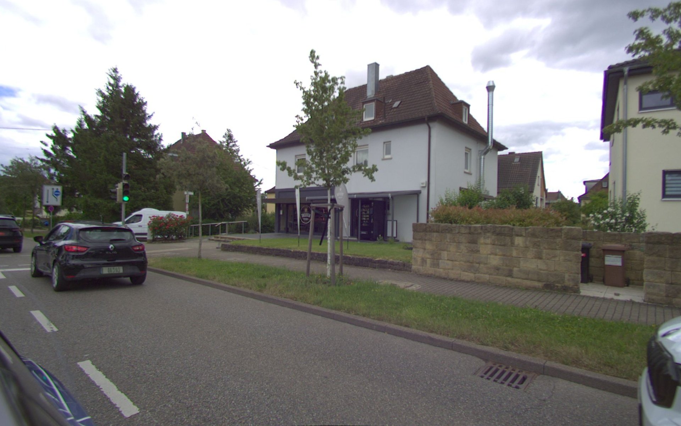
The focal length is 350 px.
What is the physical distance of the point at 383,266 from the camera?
10.2 m

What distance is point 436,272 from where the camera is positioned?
9092mm

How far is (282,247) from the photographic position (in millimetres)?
14027

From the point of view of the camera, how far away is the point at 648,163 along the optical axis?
12.5 metres

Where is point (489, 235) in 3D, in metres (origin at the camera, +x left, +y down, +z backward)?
(-3.61, 0.53, -8.28)

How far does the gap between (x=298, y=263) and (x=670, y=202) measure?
42.4 ft

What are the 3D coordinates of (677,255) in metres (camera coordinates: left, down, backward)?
(-5.93, 0.74, -6.14)

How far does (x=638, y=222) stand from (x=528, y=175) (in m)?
34.0

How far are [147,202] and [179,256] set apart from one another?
63.6ft

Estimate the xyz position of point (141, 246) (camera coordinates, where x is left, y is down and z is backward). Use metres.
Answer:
(4.43, 0.76, -8.10)

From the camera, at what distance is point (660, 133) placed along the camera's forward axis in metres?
12.3

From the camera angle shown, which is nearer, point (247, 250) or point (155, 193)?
point (247, 250)

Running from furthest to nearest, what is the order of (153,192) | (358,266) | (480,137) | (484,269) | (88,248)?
(153,192) > (480,137) > (358,266) > (484,269) > (88,248)

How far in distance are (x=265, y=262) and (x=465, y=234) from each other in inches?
266

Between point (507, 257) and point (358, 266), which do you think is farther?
point (358, 266)

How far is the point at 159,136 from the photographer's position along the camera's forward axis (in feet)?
105

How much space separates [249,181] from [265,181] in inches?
66.0

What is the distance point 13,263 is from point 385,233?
51.0 feet

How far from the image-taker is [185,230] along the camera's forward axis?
86.3 feet

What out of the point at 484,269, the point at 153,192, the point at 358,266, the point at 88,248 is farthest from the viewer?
the point at 153,192

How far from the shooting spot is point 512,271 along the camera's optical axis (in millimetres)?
7891

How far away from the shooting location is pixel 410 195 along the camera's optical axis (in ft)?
61.0

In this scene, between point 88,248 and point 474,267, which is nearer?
point 88,248
